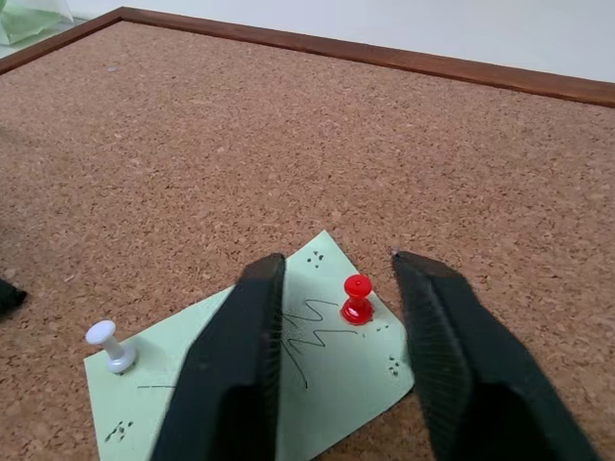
**Which is the more distant of pixel <464, 150> and the red pushpin located at <357, 296>? Tell me briefly.**
Pixel <464, 150>, I'd say.

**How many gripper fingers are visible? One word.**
two

**Please tell me the depth of pixel <229, 105> as seen from the camera. Tell me briefly.**
18.4 centimeters.

**Compute the norm of the vector from the green note located at <326, 387> to the red pushpin located at <357, 296>. Tell me briefly.**
Best guess: 2.3 centimeters.

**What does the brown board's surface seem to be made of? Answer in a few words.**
cork

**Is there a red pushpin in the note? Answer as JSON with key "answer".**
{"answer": "yes"}

